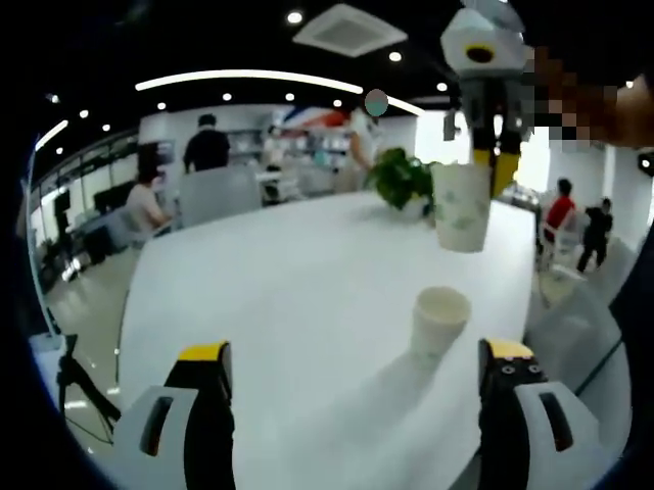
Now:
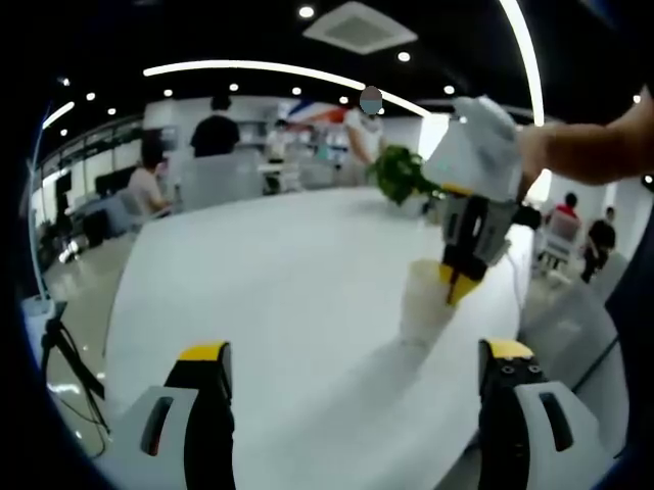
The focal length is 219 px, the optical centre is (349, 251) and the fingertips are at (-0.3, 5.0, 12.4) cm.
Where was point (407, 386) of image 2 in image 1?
[418, 399]
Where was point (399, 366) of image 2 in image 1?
[410, 380]
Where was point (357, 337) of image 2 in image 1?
[367, 351]
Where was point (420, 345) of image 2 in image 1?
[432, 357]
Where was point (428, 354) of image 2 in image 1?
[439, 364]
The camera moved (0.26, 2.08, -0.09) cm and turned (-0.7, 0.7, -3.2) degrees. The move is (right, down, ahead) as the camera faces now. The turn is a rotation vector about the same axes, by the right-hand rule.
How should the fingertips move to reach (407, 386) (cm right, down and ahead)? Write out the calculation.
Match in image 1: (418, 399)
Lens distortion: too large to triangulate
Estimated depth ≈ 23.4 cm
Right of the camera ≈ 7.4 cm
Down from the camera ≈ 17.3 cm
From the fingertips = (right, down, depth) - fingertips = (7.4, 17.3, 23.4) - (-0.3, 5.0, 12.4) = (7.7, 12.3, 11.0) cm
Would the fingertips close on that exact spot? no
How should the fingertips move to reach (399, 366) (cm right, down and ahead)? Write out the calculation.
Match in image 1: (410, 380)
Lens distortion: too large to triangulate
Estimated depth ≈ 26.3 cm
Right of the camera ≈ 6.7 cm
Down from the camera ≈ 15.8 cm
From the fingertips = (right, down, depth) - fingertips = (6.7, 15.8, 26.3) - (-0.3, 5.0, 12.4) = (7.0, 10.8, 13.9) cm
Would the fingertips close on that exact spot? no
